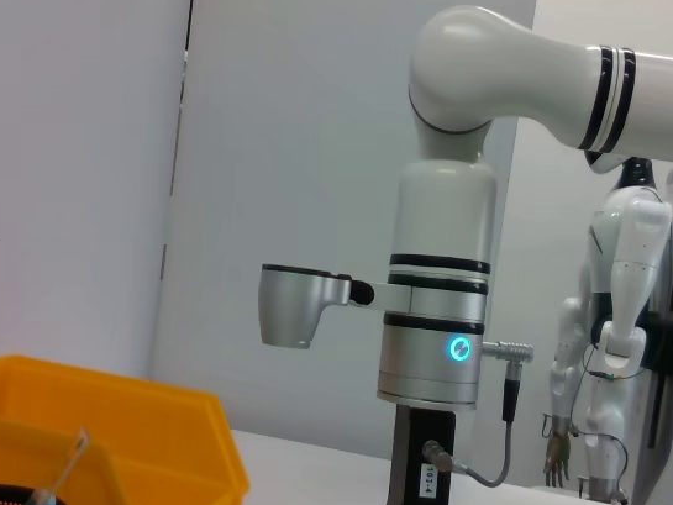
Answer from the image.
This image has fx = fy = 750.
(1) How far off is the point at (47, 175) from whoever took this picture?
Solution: 659mm
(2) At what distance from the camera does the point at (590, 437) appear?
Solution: 1726mm
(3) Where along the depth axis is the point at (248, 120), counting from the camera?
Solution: 888mm
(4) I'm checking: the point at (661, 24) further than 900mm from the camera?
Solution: yes
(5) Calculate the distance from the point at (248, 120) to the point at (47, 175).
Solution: 288mm
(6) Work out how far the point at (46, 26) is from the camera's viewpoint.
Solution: 636mm
